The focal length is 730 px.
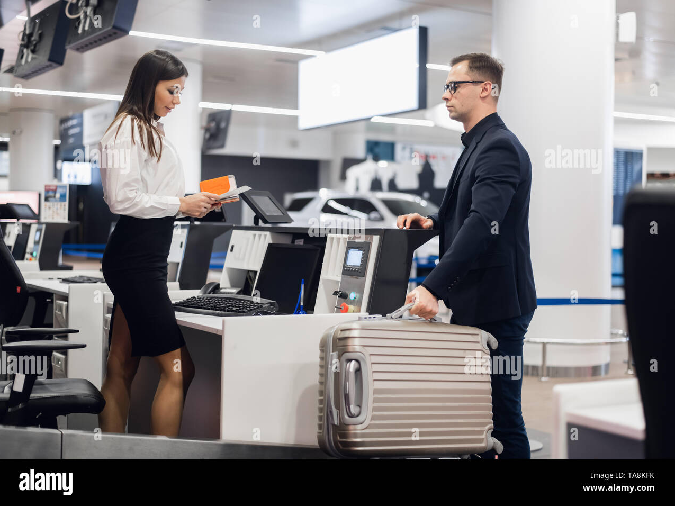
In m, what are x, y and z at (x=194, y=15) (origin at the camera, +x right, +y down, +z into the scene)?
(-1.48, -2.47, 7.58)

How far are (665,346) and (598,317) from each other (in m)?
4.70

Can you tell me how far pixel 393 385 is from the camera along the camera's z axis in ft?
6.58

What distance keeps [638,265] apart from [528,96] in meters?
4.48

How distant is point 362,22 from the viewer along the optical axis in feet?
26.0

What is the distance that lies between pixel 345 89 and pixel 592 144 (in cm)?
261

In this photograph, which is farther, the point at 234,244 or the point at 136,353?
the point at 234,244

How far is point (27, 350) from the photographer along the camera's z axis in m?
2.15

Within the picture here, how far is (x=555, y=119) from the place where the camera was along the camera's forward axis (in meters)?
5.04

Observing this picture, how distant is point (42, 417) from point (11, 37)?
752cm

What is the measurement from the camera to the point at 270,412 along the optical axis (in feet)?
7.26

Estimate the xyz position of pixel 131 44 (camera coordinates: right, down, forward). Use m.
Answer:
(-2.51, -2.54, 8.89)

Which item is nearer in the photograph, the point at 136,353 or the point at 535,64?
the point at 136,353

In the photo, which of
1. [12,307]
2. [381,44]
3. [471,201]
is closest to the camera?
[471,201]

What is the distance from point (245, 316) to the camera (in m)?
2.42

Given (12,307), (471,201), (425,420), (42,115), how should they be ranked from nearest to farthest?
1. (425,420)
2. (471,201)
3. (12,307)
4. (42,115)

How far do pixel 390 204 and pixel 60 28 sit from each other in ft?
23.3

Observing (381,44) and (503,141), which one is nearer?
(503,141)

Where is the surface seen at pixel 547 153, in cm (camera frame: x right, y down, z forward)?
(146, -69, 508)

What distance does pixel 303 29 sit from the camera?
8.15 meters

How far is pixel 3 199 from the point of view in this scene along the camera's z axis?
13158 millimetres

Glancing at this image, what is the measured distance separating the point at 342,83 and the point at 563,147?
2.54m

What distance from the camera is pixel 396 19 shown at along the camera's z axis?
7868mm
